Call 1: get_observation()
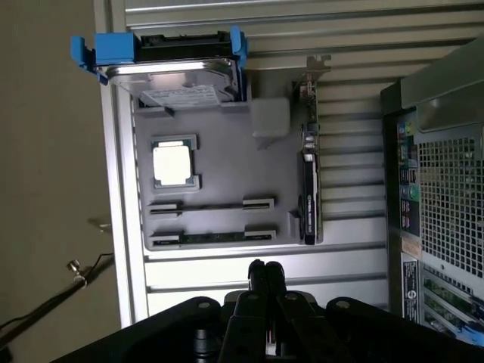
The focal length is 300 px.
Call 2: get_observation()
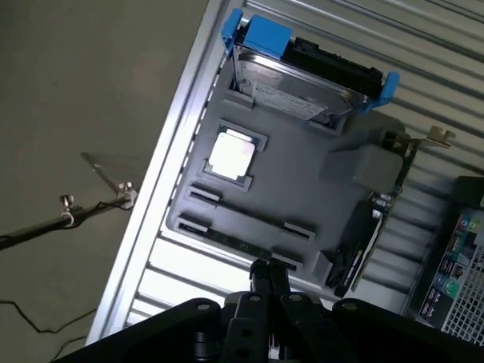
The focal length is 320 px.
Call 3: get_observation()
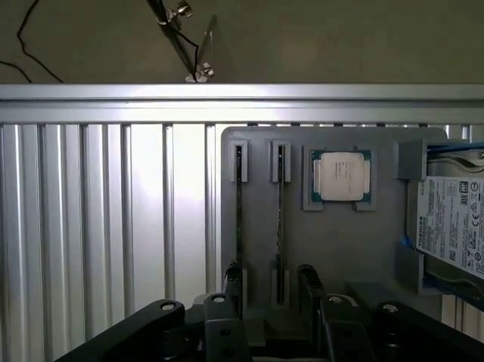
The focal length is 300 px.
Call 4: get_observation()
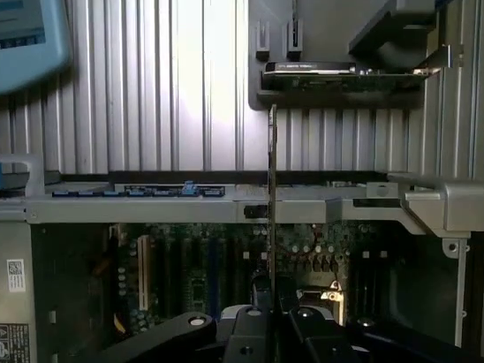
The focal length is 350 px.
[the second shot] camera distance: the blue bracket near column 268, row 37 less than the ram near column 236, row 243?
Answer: Yes
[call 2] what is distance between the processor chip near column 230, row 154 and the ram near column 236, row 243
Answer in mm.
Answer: Just about 98 millimeters.
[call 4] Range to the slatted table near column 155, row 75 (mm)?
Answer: Maybe 415 millimeters.
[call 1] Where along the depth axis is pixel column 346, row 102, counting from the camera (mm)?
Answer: That's 355 millimeters.
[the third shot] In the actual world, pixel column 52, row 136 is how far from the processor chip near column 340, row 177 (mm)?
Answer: Just about 266 millimeters.
